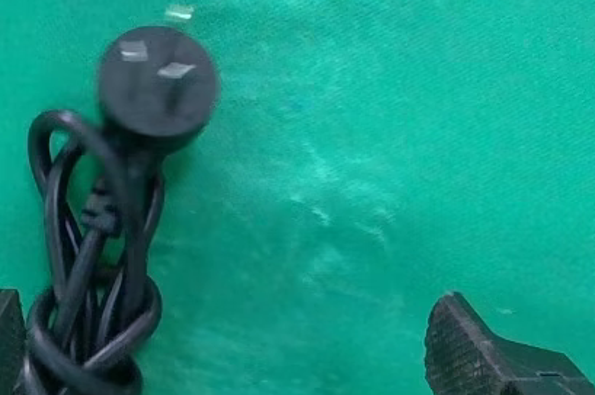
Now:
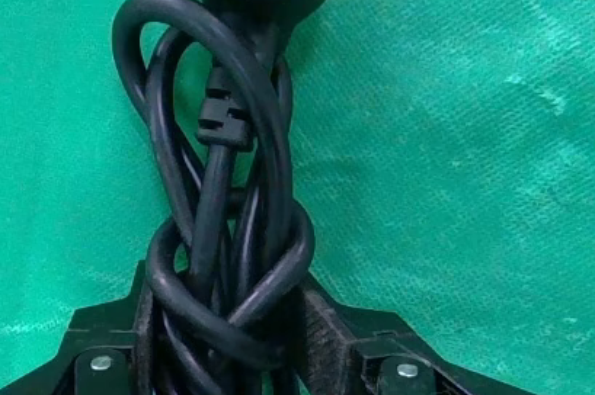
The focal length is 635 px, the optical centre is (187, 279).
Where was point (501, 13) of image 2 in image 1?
[288, 151]
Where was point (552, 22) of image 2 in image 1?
[322, 162]
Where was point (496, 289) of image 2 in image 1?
[280, 351]
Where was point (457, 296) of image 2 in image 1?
[252, 355]
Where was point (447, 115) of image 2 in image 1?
[249, 219]
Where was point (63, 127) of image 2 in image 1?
out of view
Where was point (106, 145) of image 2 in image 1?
out of view
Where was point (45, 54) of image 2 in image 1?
out of view
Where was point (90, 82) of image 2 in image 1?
out of view
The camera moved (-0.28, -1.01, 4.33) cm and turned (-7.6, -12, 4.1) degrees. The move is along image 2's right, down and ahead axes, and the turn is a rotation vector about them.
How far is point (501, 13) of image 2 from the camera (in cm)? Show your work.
In image 1: (288, 151)
Lens distortion: small
With the camera's turn undone = (288, 151) rotated by (7.6, 12, -4.1) degrees = (424, 37)
Parallax in x = 424 - 501 = -77 px
Pixels from centre = 424 - 187 = 237 px
Depth = (focal length * move right - pixels from centre * move ahead) / parallax = (635 * (-0.28) - 237 * 4.33) / (-77) = (-177.8 - 1026.21) / (-77) = -1204.01 / (-77) = 15.6 cm
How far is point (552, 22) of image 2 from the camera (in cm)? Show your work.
In image 1: (322, 162)
Lens distortion: small
With the camera's turn undone = (322, 162) rotated by (7.6, 12, -4.1) degrees = (465, 45)
Parallax in x = 465 - 552 = -87 px
Pixels from centre = 465 - 187 = 278 px
Depth = (focal length * move right - pixels from centre * move ahead) / parallax = (635 * (-0.28) - 278 * 4.33) / (-87) = (-177.8 - 1203.74) / (-87) = -1381.54 / (-87) = 15.9 cm
